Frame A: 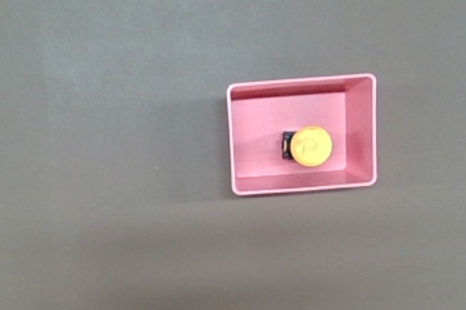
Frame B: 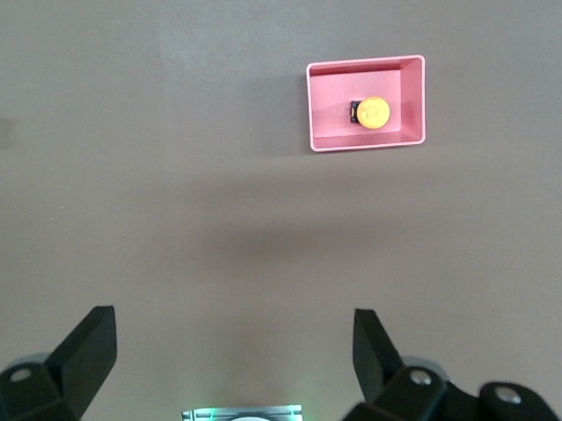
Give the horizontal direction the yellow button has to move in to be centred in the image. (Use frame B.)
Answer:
left
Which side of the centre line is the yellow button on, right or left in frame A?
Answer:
right
